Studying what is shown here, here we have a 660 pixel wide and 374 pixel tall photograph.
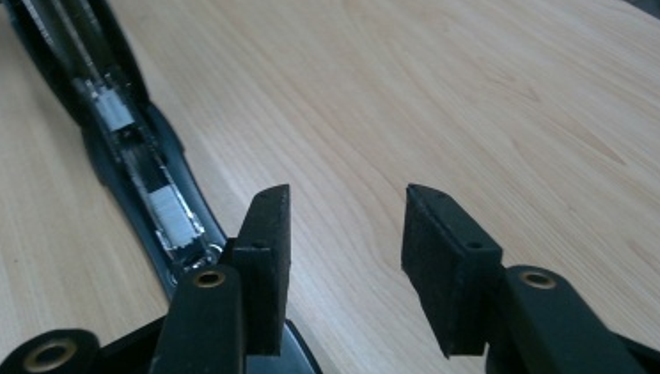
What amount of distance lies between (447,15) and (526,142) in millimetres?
151

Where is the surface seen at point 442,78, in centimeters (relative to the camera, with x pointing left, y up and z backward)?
(-8.8, 8.5, -30.6)

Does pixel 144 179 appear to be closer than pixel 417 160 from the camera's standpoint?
Yes

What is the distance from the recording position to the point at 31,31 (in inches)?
7.58

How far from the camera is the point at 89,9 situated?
0.678 ft

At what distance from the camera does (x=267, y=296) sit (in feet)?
0.247

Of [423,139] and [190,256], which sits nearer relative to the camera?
[190,256]

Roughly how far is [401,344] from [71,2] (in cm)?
25.1

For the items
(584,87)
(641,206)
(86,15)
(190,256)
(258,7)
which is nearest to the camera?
(190,256)

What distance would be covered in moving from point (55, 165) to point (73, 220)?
0.045 metres

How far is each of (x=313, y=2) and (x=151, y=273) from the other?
27.2 centimetres

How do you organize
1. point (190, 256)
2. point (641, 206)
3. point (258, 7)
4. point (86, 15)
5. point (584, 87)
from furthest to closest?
1. point (258, 7)
2. point (584, 87)
3. point (641, 206)
4. point (86, 15)
5. point (190, 256)

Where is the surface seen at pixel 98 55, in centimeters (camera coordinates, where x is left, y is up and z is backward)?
(13.4, 7.6, -21.7)

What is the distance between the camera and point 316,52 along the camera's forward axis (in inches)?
12.29

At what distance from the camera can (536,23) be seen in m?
0.355

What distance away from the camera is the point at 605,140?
0.926 ft

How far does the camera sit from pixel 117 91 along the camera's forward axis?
0.216 m

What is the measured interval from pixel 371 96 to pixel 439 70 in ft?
0.214

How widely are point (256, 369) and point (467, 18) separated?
0.336 meters

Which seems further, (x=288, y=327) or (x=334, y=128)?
(x=334, y=128)

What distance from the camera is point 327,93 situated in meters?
0.288

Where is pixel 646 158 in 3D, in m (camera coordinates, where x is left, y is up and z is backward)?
(-0.221, 0.020, -0.276)

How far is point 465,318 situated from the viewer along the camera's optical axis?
74 millimetres
